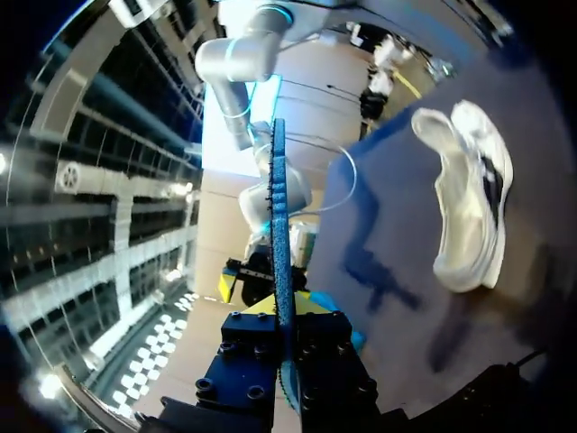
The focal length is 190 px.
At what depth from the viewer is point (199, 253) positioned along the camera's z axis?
94.24 inches

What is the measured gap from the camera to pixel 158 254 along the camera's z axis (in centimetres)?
516.3

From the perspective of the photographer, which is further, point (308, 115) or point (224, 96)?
point (308, 115)

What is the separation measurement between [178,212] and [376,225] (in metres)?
6.94

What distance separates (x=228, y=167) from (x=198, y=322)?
2076 mm

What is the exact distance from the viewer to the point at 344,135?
214.2 centimetres

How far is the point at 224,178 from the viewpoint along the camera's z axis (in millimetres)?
2147

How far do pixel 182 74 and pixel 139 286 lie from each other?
6.63m

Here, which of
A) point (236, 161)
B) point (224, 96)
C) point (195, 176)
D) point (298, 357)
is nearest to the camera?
point (298, 357)

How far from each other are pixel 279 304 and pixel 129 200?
17.810 ft

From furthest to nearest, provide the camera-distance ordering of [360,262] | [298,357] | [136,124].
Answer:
1. [136,124]
2. [360,262]
3. [298,357]

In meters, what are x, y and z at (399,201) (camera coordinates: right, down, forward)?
(0.282, -0.049, 0.416)

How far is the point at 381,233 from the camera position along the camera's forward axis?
473 millimetres

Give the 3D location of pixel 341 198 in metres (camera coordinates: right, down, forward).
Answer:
(0.239, -0.097, 0.813)

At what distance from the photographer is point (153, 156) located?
4.34m

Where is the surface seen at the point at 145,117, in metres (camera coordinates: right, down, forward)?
(-3.711, -2.712, 3.419)

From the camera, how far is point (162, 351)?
371.2 centimetres

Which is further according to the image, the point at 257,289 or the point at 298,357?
the point at 257,289

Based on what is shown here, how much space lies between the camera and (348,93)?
1.99 m

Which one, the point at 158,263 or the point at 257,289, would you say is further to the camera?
the point at 158,263

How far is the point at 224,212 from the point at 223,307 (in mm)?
1480

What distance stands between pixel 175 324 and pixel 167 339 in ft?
2.34

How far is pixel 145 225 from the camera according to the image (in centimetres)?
453.3
